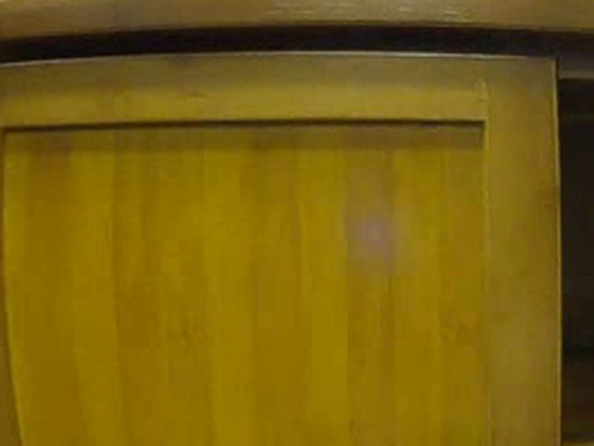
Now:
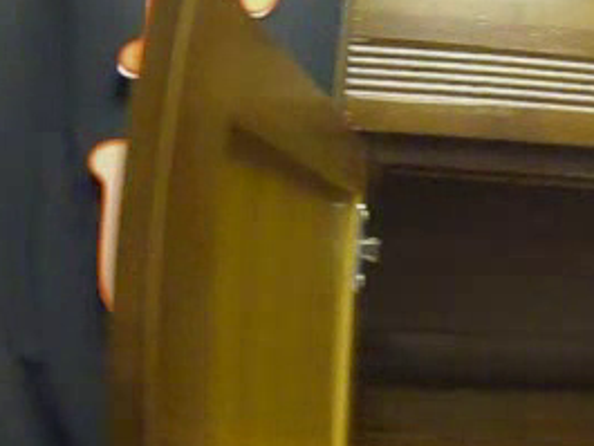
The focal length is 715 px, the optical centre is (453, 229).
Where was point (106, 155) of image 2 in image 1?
out of view
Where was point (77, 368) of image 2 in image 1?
out of view
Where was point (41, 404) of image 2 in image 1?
out of view
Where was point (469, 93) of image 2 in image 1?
out of view
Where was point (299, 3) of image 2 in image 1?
out of view
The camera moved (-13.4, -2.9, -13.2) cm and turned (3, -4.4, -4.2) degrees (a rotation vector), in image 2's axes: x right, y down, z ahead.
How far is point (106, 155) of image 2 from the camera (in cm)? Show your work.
In image 1: out of view, so can't triangulate
Depth ≈ 88.3 cm
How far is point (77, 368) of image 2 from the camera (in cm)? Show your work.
In image 1: out of view, so can't triangulate
Depth ≈ 88.9 cm
